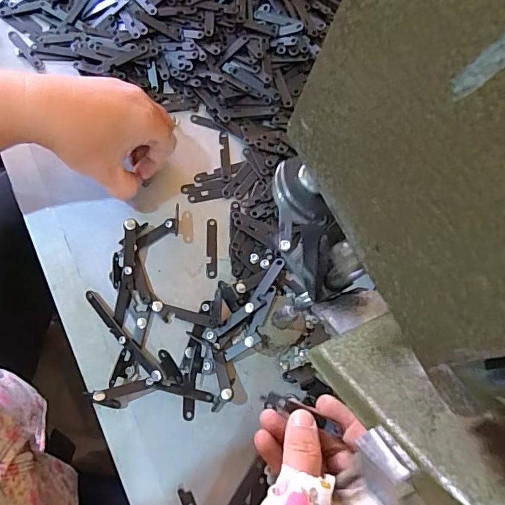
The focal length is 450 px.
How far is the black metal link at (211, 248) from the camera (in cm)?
37.4
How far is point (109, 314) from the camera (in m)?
0.343
